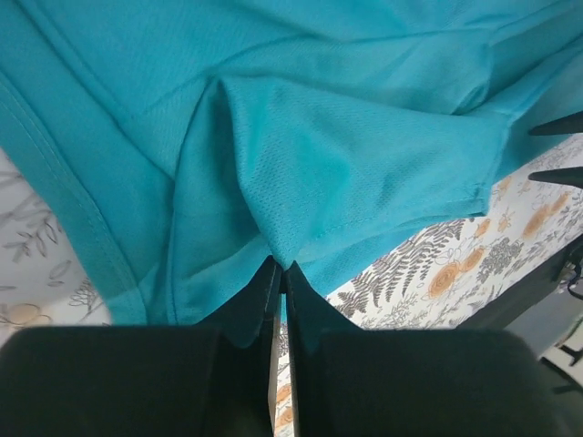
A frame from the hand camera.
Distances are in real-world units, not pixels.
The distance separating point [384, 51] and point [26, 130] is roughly 5.2 inches.
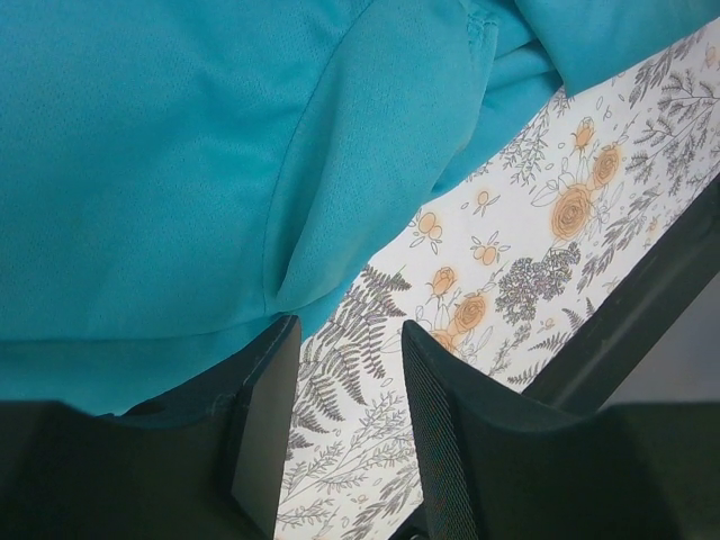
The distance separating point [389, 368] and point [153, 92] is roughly 8.3 inches.
